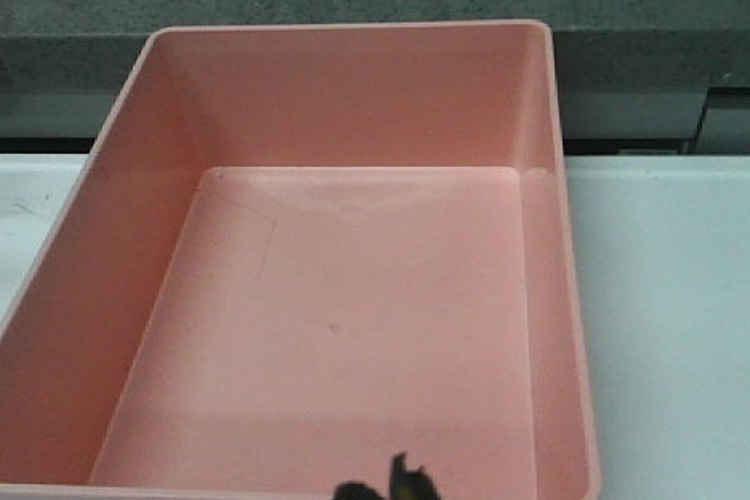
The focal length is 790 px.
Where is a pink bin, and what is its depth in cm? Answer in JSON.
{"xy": [300, 278], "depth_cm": 47.3}
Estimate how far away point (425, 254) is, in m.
0.480
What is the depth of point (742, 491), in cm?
36.7
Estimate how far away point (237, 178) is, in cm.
54.0
